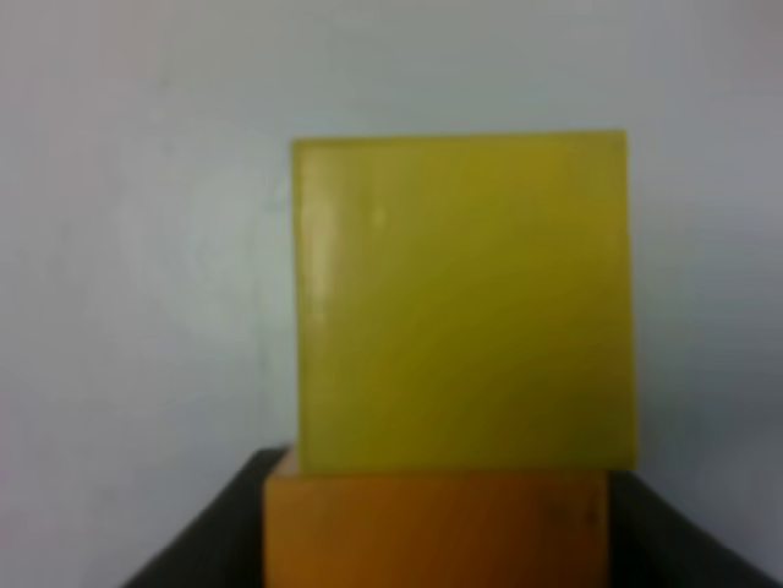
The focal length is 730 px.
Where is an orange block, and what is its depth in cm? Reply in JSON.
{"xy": [434, 533], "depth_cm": 9.0}
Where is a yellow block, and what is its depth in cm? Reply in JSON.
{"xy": [465, 300], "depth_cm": 9.3}
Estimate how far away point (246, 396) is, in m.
0.12
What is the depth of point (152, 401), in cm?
11.9
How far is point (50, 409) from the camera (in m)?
0.12
